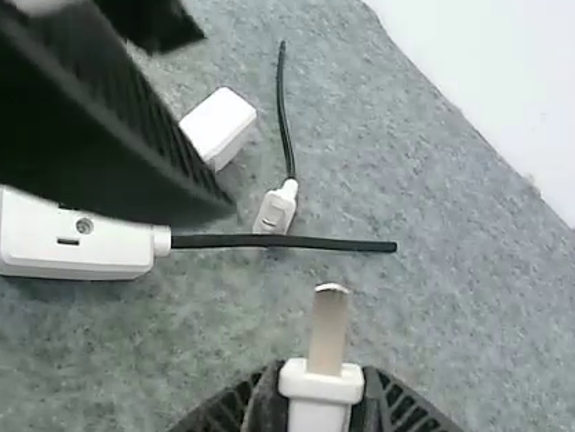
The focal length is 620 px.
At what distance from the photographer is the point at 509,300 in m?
0.342

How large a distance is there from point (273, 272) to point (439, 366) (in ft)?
0.295

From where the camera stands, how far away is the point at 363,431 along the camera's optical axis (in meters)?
0.104

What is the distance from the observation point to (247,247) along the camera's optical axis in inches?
10.86

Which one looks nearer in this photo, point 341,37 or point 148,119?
point 148,119

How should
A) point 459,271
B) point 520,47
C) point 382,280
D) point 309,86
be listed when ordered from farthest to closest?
point 520,47, point 309,86, point 459,271, point 382,280

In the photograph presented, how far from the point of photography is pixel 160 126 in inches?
3.92

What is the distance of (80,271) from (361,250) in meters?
0.139

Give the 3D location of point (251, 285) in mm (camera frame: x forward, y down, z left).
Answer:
(263, 29, 15)

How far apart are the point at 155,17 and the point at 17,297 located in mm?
122

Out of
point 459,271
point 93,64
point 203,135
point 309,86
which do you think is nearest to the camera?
point 93,64

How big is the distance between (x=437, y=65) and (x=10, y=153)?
0.433 metres

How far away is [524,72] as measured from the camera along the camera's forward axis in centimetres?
43.1

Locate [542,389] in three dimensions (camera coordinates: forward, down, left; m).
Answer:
(0.306, 0.090, -0.132)

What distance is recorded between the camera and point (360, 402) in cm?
10.5

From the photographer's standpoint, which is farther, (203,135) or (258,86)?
(258,86)

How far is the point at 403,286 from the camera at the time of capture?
307 mm

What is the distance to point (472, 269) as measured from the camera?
345mm

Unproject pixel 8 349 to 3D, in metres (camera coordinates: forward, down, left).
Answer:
(0.202, 0.042, 0.086)

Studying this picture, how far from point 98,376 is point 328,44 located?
0.293 m

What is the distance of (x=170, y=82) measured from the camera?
1.066ft

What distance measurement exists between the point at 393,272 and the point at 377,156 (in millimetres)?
90

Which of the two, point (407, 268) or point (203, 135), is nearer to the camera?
point (203, 135)
